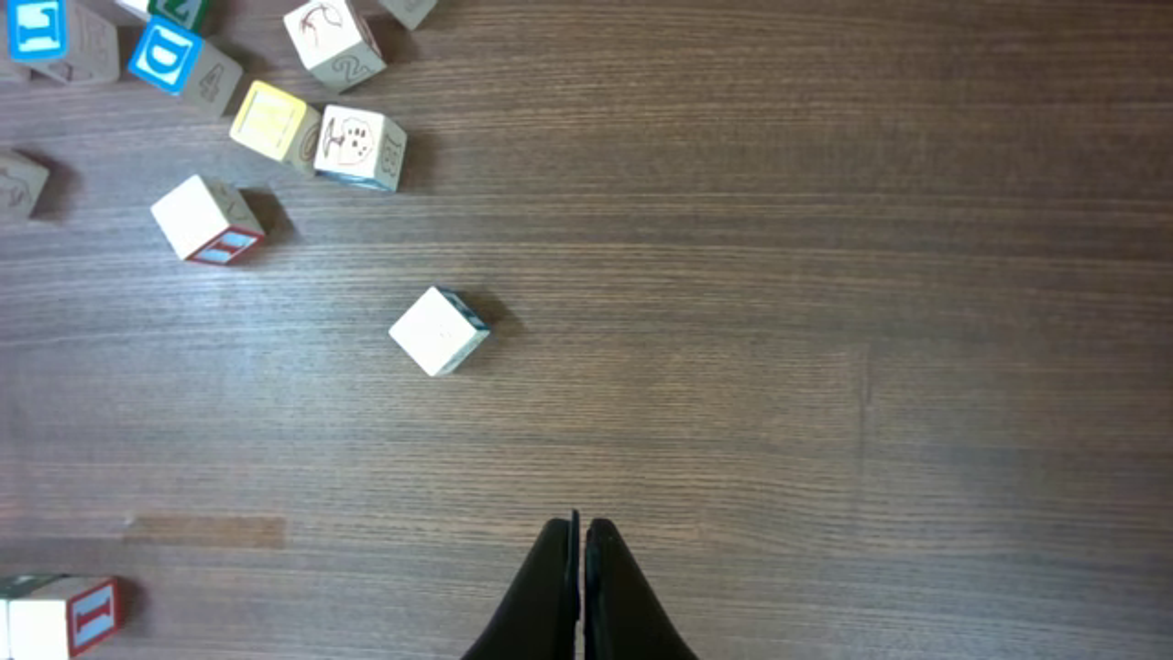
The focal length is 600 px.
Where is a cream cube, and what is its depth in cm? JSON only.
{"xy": [363, 138], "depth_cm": 27.2}
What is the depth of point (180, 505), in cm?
30.9
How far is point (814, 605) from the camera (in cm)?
28.3
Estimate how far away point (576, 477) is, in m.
0.293
